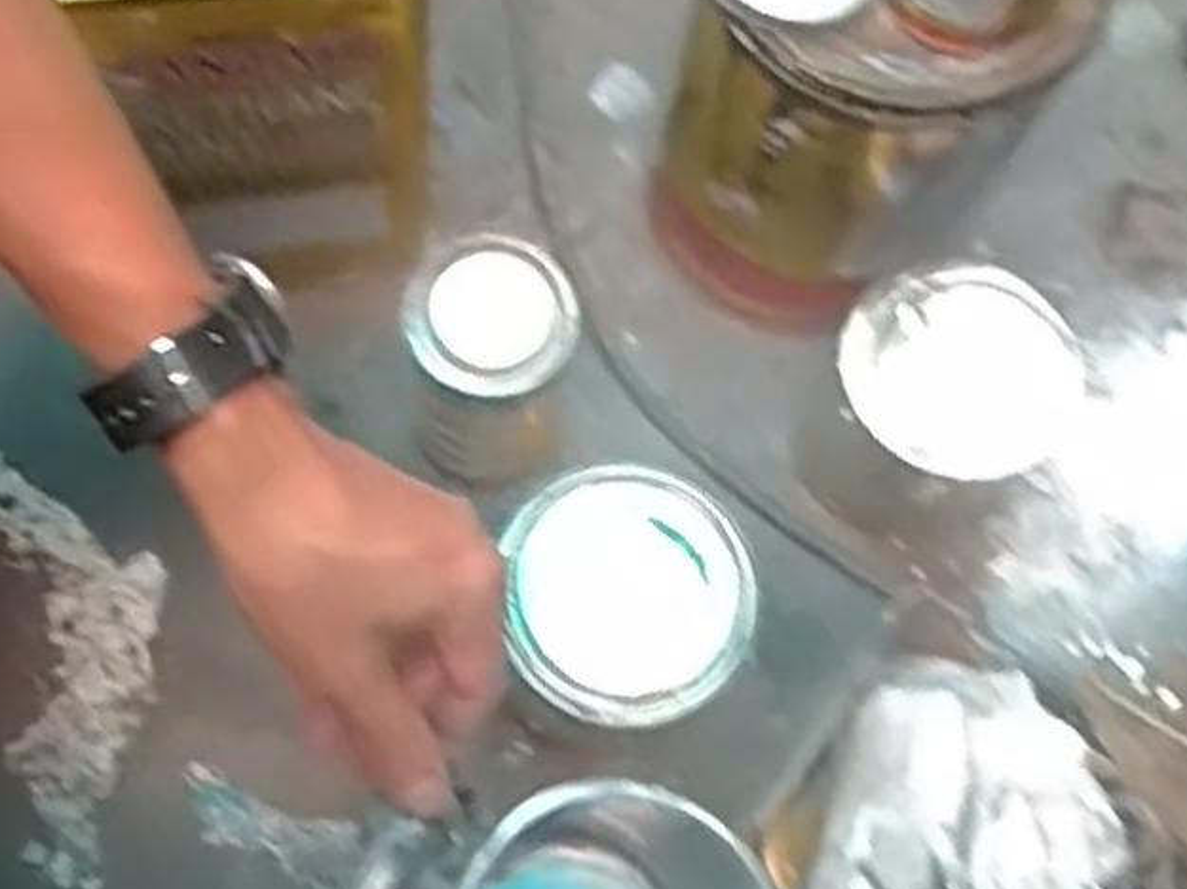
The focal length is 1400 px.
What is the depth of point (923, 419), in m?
0.615
